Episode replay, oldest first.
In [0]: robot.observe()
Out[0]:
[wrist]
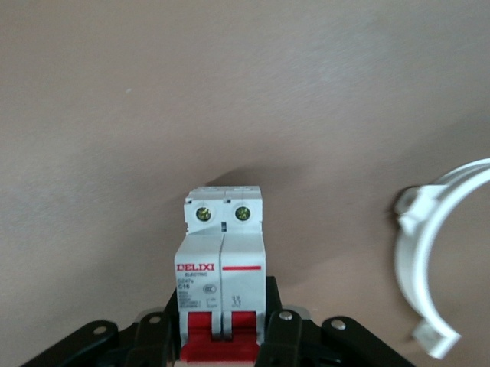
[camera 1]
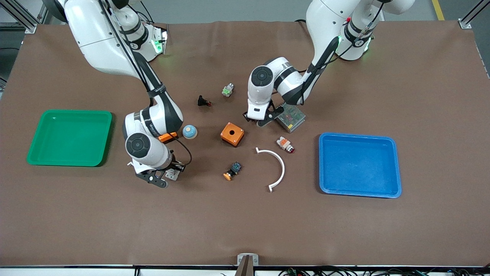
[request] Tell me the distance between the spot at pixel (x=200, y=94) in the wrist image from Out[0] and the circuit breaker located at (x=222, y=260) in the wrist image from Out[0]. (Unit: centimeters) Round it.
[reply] The spot at pixel (x=200, y=94) in the wrist image from Out[0] and the circuit breaker located at (x=222, y=260) in the wrist image from Out[0] are 10 centimetres apart.
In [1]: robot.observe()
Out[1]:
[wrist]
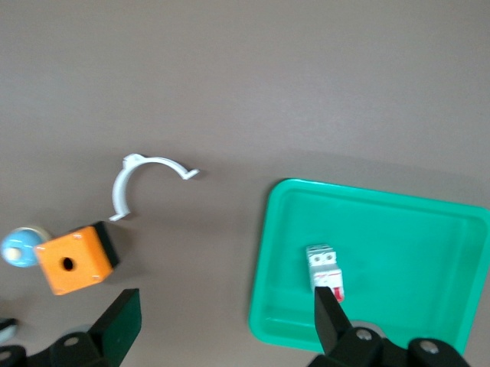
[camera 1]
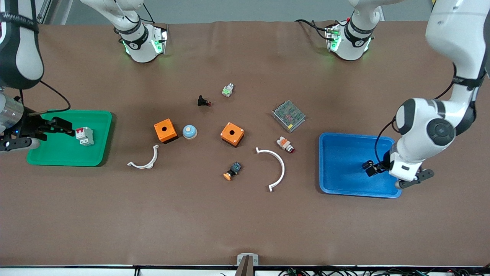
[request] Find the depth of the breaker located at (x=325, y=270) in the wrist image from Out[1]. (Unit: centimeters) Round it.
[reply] The distance between the lens and the breaker located at (x=325, y=270) in the wrist image from Out[1] is 40 centimetres.
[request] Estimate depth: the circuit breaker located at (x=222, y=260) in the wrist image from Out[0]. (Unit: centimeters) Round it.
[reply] The z-distance from the camera to the circuit breaker located at (x=222, y=260) in the wrist image from Out[0] is 12 centimetres.
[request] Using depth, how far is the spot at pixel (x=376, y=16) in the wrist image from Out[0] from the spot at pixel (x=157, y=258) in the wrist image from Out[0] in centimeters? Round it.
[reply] Taking depth into account, the spot at pixel (x=376, y=16) in the wrist image from Out[0] and the spot at pixel (x=157, y=258) in the wrist image from Out[0] are 19 centimetres apart.
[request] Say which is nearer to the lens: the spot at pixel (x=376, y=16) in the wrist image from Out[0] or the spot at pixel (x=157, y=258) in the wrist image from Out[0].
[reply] Between the spot at pixel (x=157, y=258) in the wrist image from Out[0] and the spot at pixel (x=376, y=16) in the wrist image from Out[0], the nearer to the camera turns out to be the spot at pixel (x=376, y=16) in the wrist image from Out[0].
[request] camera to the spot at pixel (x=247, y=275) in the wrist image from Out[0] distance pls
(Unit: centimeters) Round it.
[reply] Along the camera's viewing axis, the spot at pixel (x=247, y=275) in the wrist image from Out[0] is 12 centimetres out.
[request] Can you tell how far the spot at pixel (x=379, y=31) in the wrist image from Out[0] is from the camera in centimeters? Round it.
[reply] Seen from the camera, the spot at pixel (x=379, y=31) in the wrist image from Out[0] lies at a depth of 17 centimetres.
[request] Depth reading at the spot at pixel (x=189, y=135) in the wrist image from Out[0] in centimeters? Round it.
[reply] The distance from the camera to the spot at pixel (x=189, y=135) in the wrist image from Out[0] is 17 centimetres.
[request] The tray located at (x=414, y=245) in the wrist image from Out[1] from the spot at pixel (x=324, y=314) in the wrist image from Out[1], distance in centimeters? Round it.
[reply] Between the tray located at (x=414, y=245) in the wrist image from Out[1] and the spot at pixel (x=324, y=314) in the wrist image from Out[1], the distance is 40 centimetres.
